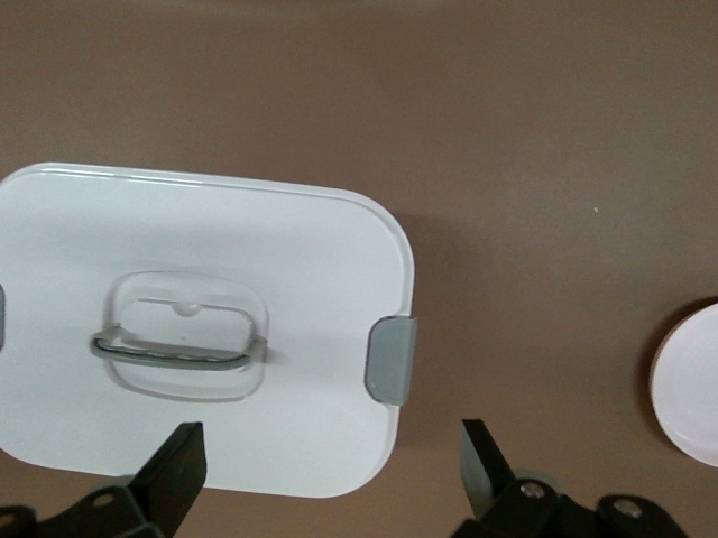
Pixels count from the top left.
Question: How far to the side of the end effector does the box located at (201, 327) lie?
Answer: 0.11 m left.

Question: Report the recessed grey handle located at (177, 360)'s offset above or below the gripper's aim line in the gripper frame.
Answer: Move 0.02 m down.

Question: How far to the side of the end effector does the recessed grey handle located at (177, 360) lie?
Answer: 0.12 m left.

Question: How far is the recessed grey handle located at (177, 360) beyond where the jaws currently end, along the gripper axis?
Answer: 0.15 m in the pointing direction.

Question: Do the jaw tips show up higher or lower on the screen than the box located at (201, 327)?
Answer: In the camera image, the jaw tips appear lower than the box located at (201, 327).

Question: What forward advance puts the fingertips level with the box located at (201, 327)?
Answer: Still 0.16 m.

